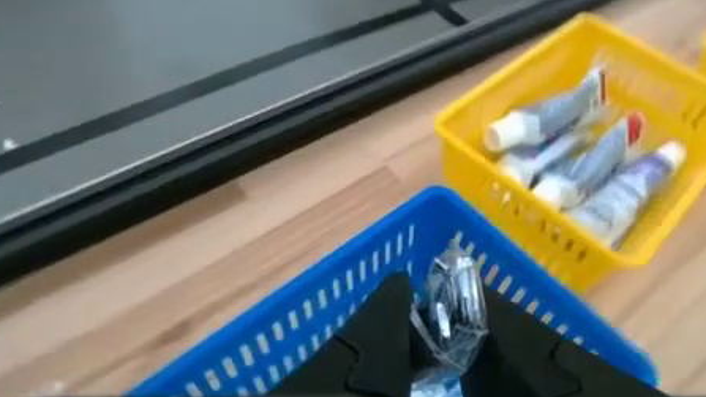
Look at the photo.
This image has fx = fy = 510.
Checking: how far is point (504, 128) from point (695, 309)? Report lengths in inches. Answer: 5.4 in
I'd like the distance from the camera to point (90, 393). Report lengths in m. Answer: 0.215 m
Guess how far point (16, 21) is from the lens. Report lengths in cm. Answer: 173.8 cm
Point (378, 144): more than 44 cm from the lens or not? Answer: No
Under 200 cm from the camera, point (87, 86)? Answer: Yes
